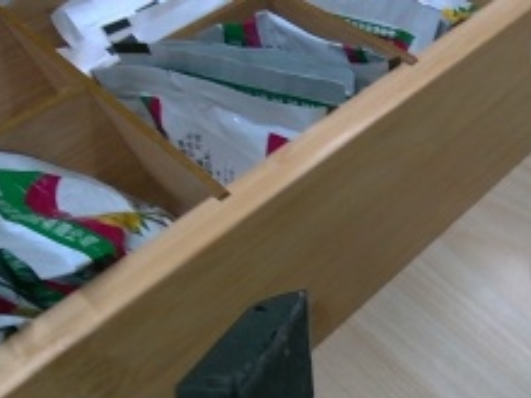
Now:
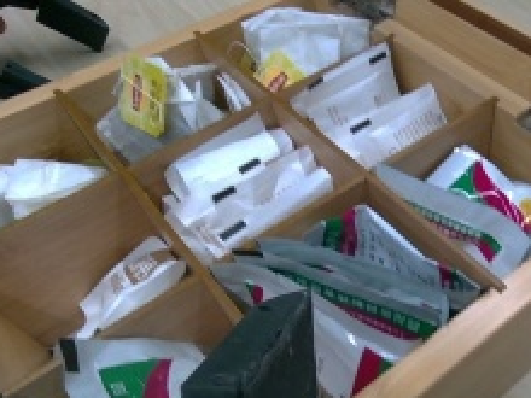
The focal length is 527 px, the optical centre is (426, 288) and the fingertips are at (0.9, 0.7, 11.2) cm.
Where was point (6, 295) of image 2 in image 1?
out of view
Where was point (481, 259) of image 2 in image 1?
[392, 45]
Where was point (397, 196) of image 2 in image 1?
[302, 3]
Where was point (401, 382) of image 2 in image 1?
[304, 148]
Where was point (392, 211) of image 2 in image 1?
[296, 13]
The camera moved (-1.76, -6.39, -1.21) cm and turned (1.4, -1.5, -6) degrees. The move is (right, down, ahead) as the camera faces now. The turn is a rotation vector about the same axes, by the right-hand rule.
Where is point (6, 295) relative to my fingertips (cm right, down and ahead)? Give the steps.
In image 1: out of view, so can't triangulate
Depth ≈ 20.4 cm
Right of the camera ≈ -16.5 cm
Down from the camera ≈ 0.3 cm
From the fingertips = (right, down, depth) - fingertips = (-16.5, 0.3, 20.4) - (0.9, 0.7, 11.2) = (-17.4, -0.4, 9.2) cm
Between the fingers? no
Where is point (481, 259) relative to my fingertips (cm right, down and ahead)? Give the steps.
In image 1: (392, 45)
Lens distortion: small
Without the rotation = (392, 45) rotated by (-1.4, 1.5, 6) degrees = (431, 59)
Disparity in y = 59 - 259 = -200 px
Pixels from centre = 59 - 288 = -229 px
Depth = (focal length · move down - pixels from centre · move ahead) / disparity = (527 · (-6.39) - (-229) · (-1.21)) / (-200) = (-3367.53 - 277.09) / (-200) = -3644.62 / (-200) = 18.2 cm
Right of the camera = (x - centre x) · depth / focal length = (481 - 426) · 18.2 / 527 = 1.9 cm
Down from the camera = (y - centre y) · depth / focal length = (259 - 288) · 18.2 / 527 = -1.0 cm
From the fingertips = (right, down, depth) - fingertips = (1.9, -1.0, 18.2) - (0.9, 0.7, 11.2) = (1.0, -1.7, 7.0) cm
Between the fingers? no
